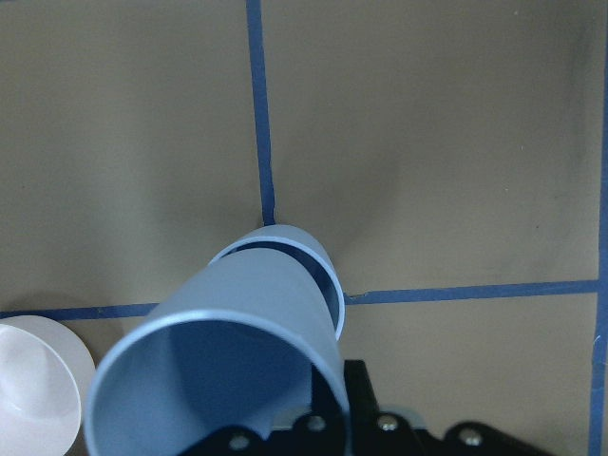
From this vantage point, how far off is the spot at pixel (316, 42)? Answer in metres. The depth is 0.304 metres.
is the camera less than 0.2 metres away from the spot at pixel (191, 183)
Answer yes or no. No.
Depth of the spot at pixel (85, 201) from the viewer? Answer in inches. Roughly 13.1 inches from the viewpoint.
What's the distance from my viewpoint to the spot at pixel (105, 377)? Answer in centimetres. 12.8 centimetres or so.
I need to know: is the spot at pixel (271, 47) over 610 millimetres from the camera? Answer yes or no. No.
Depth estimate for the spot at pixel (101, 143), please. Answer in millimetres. It's 323 millimetres away.
